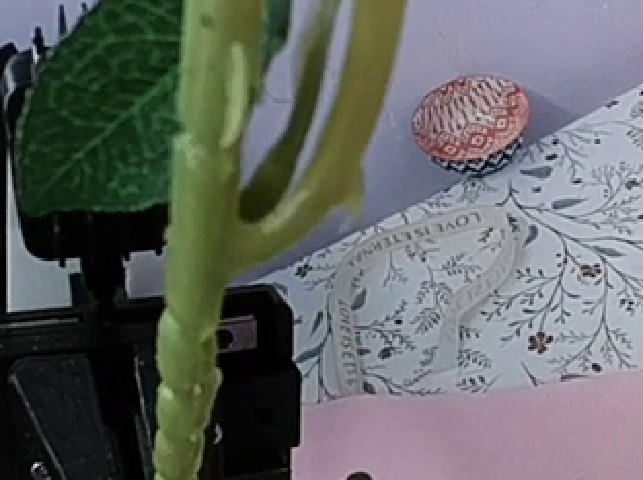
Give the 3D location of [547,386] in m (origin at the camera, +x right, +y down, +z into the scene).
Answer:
(0.147, 0.097, 0.435)

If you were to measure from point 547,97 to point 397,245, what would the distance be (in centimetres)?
26.1

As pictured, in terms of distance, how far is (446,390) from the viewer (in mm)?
470

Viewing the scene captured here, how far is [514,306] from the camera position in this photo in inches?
20.03

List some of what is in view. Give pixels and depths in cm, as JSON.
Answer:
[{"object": "stem", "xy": [214, 273], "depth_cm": 5.3}, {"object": "cream ribbon", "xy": [487, 282], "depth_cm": 52.9}]

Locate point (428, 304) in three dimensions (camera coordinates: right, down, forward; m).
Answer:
(0.084, 0.051, 0.546)

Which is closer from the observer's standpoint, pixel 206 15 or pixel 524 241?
pixel 206 15

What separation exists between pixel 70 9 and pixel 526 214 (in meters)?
0.439

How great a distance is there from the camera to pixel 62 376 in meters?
0.148

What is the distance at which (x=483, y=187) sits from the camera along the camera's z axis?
0.645 metres

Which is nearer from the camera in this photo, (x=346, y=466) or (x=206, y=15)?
(x=206, y=15)

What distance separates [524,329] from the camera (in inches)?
19.17

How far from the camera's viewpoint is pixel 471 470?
40.8cm

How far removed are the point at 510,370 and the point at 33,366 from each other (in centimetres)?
37.3

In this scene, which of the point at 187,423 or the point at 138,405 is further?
the point at 138,405

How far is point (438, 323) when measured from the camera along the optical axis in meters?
0.524

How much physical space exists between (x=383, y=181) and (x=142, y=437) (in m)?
0.601

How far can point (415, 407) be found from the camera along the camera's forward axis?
0.466 m
